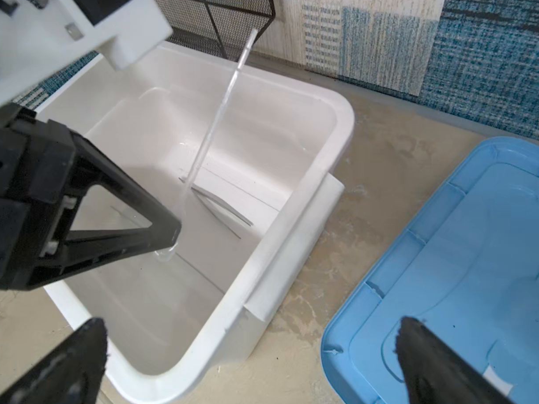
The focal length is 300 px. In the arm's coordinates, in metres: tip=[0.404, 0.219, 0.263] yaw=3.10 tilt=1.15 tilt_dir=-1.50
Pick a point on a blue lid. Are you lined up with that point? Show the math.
Blue lid: at (532, 262)
Going straight down, the gripper lands at: (309, 392)
Offset right in the picture ≈ 0.226 m
Offset up in the picture ≈ 0.092 m
Picture right, in the arm's axes = (cos(yaw), sin(yaw)) = (cos(3.10), sin(3.10)) = (-0.999, 0.042)
Picture up, in the arm's axes = (-sin(yaw), cos(yaw)) = (-0.042, -0.999)
Move = offset right × picture right + offset up × picture up = 0.226 × (-0.999, 0.042) + 0.092 × (-0.042, -0.999) = (-0.230, -0.082) m
Target = tip + move = (0.404, 0.219) + (-0.230, -0.082) = (0.174, 0.137) m
Length of the move = √((-0.230)² + (-0.082)²) = 0.244 m
Lined up (within 0.02 m)? 0.244 ≥ 0.02, so no
